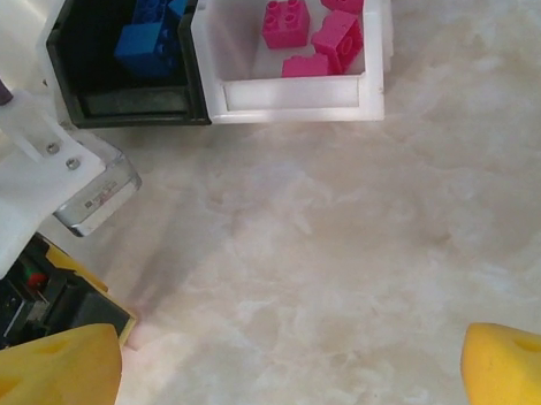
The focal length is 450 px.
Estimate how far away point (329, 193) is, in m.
0.301
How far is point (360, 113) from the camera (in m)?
0.285
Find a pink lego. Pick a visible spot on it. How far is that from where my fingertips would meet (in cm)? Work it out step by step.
Where the fingertips would meet: at (292, 347), depth ≈ 9.3 cm
Pink lego: at (287, 16), depth ≈ 34.5 cm
Forward = object depth − fingertip depth = 34.5 − 9.3 = 25.2 cm
Right of the fingertips ≈ -0.2 cm
Down from the fingertips ≈ -15.7 cm
Total distance = √(forward² + right² + down²) = √(25.2² + (-0.2)² + (-15.7)²) = 29.7 cm
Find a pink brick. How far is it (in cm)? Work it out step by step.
Location: (338, 39)
Opposite edges: (327, 55), (356, 16)
Size in the image = √((356 − 327)² + (55 − 16)²) = 49 px
Physical size ≈ 3.4 cm
Distance = focal length × physical size / size in the image = 450 × 3.4 / 49 = 31.2 cm
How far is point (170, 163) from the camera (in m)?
0.350
